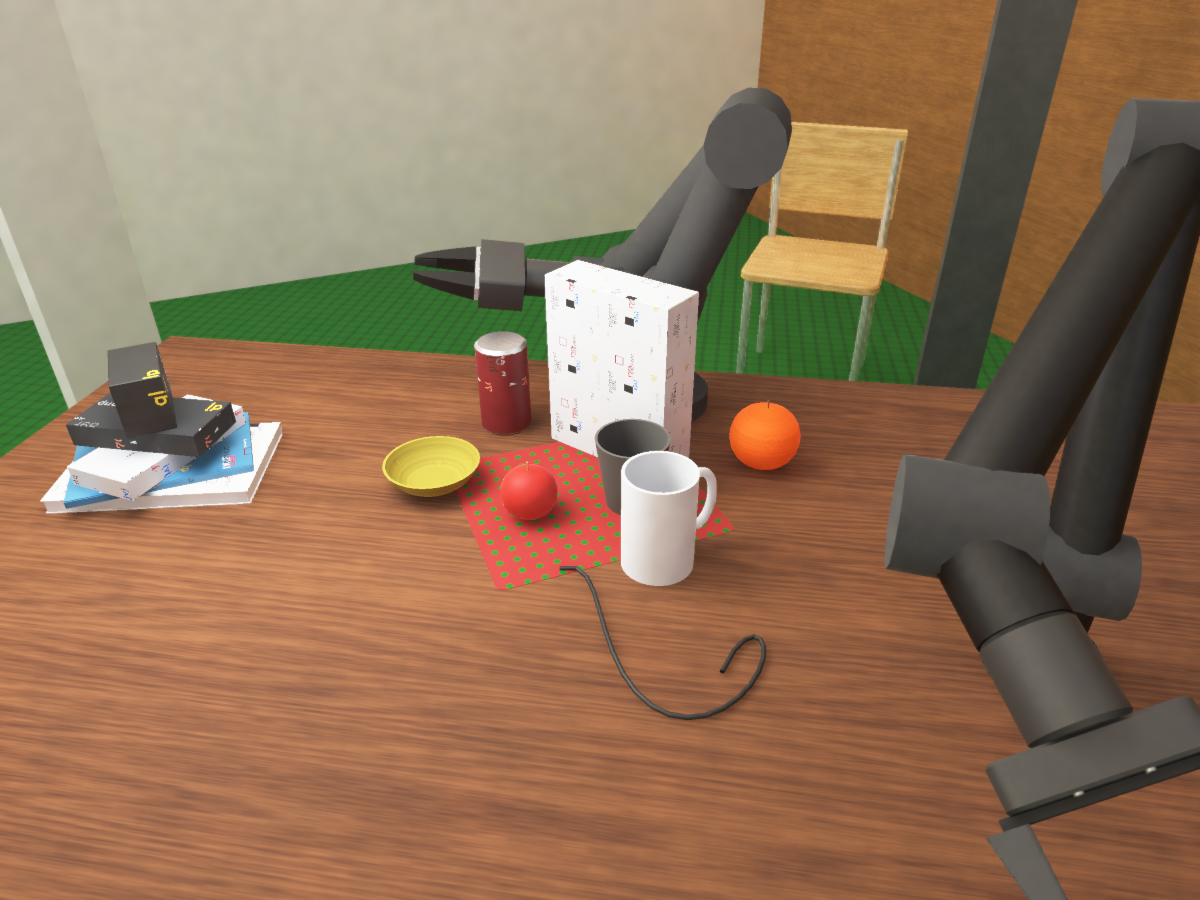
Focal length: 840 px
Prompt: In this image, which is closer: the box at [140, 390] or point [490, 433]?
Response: the box at [140, 390]

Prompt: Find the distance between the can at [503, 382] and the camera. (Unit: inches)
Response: 41.4 inches

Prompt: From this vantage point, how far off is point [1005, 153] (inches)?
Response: 80.5 inches

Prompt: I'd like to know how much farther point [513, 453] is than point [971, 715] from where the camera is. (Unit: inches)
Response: 13.8 inches

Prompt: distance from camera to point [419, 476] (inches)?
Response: 39.8 inches

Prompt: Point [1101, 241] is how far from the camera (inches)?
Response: 21.7 inches

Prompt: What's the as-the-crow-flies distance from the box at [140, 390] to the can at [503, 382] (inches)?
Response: 16.0 inches

